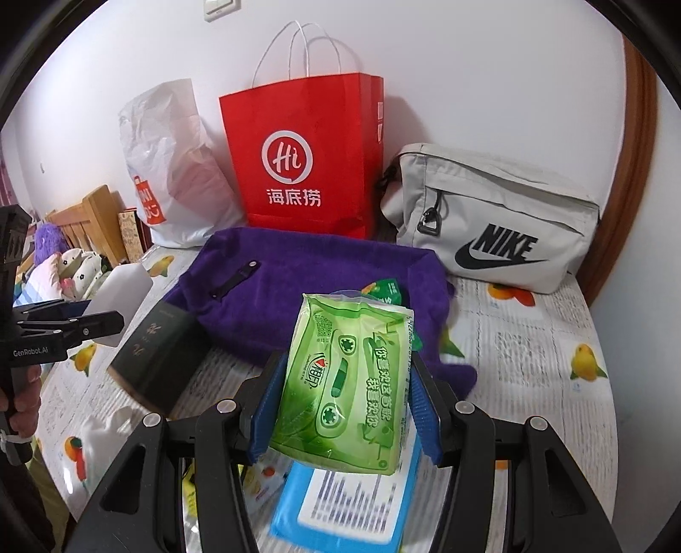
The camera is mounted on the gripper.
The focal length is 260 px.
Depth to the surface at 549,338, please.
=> About 276 mm from the camera.
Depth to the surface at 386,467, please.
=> About 78 mm from the camera.
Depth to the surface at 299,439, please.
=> About 83 mm from the camera.
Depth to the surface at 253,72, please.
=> About 346 mm from the camera.
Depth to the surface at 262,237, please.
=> About 413 mm from the camera.
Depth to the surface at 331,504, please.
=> About 129 mm from the camera.
